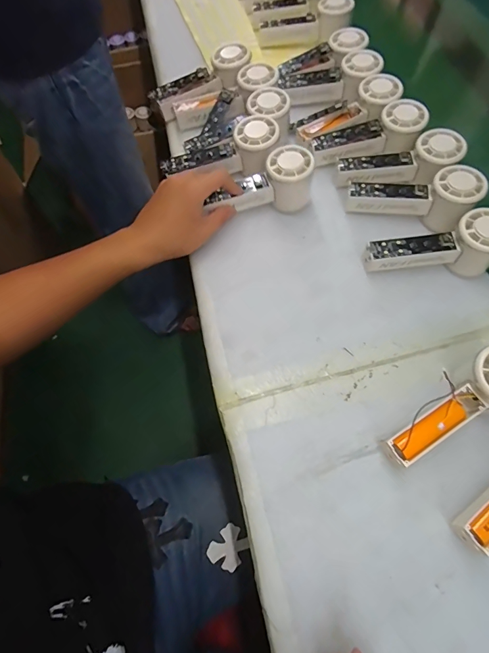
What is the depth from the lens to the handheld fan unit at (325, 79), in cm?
53.9
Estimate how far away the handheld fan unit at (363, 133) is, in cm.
48.7
